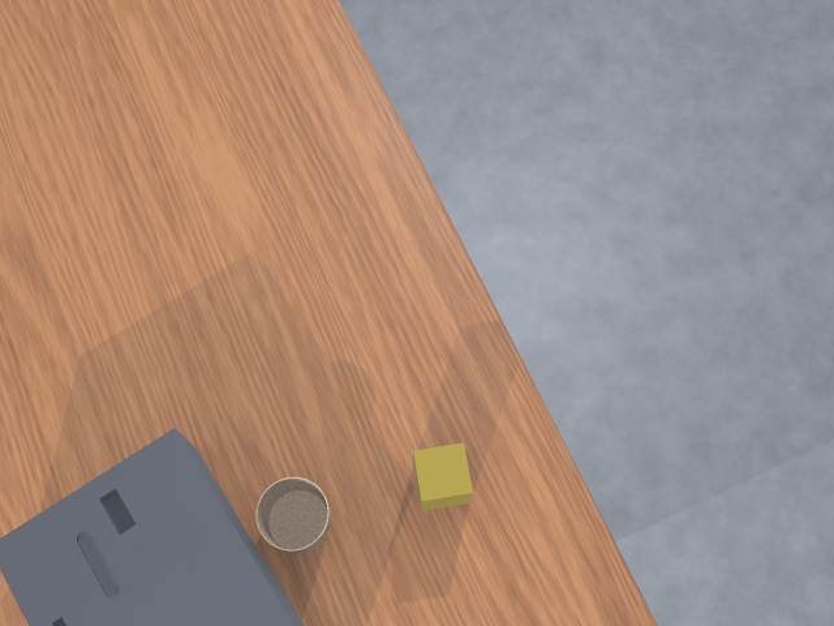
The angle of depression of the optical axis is 71°.
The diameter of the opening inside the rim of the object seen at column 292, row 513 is 51 millimeters.
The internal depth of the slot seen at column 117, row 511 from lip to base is 14 millimeters.
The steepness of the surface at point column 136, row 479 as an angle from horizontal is 0°.
